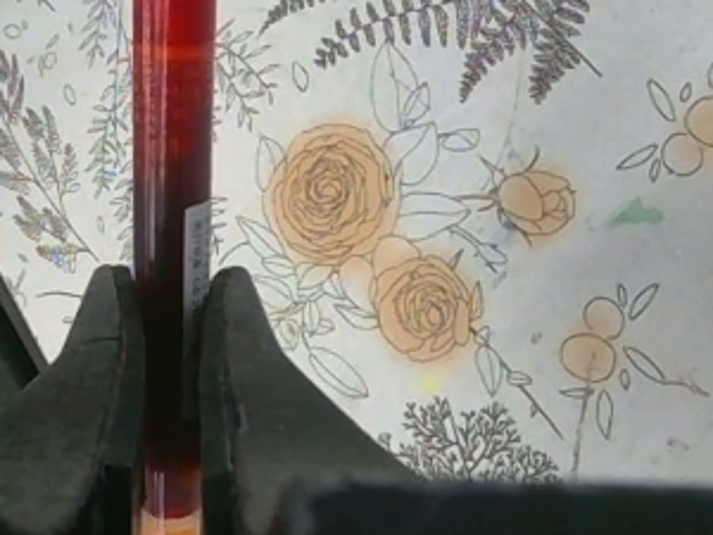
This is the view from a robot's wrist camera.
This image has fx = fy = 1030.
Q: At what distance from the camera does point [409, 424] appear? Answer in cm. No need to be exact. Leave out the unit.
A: 28
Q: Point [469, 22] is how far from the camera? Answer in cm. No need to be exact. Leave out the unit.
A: 27
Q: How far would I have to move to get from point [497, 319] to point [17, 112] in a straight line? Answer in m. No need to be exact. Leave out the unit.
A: 0.18
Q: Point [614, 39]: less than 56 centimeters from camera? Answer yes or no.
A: yes
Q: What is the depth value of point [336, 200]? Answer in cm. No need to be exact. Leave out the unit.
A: 29
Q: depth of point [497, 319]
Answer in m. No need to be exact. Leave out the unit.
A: 0.27
